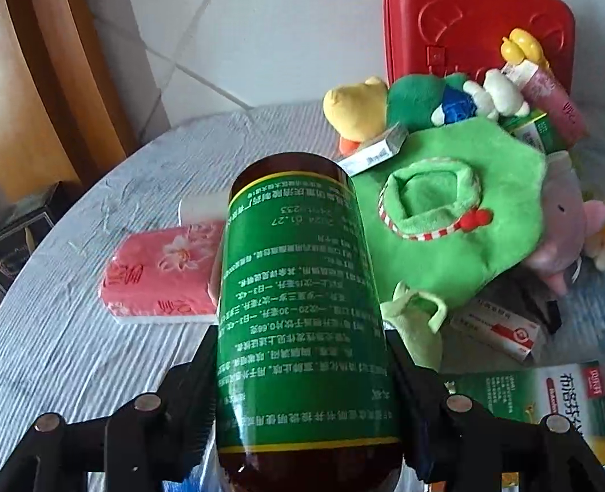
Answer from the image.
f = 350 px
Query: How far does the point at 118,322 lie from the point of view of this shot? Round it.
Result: 30 centimeters
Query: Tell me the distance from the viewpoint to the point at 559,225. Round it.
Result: 22 centimeters
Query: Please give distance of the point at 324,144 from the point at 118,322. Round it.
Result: 37 centimeters
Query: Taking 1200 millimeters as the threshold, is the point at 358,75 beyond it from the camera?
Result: nope
